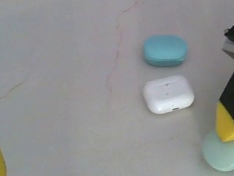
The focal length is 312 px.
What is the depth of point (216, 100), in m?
0.389
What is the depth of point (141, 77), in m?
0.407
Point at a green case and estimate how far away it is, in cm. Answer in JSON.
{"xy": [229, 150], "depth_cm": 31.3}
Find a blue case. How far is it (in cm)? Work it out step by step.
Position in the image: (165, 51)
Opposite edges: (143, 51), (187, 51)
Size in the image = 187 - 143 = 44 px
True size ≈ 5.8 cm
Distance = focal length × true size / size in the image = 312 × 5.8 / 44 = 41.1 cm
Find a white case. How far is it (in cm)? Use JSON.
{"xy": [167, 93], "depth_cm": 36.6}
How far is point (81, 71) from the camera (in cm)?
40.7
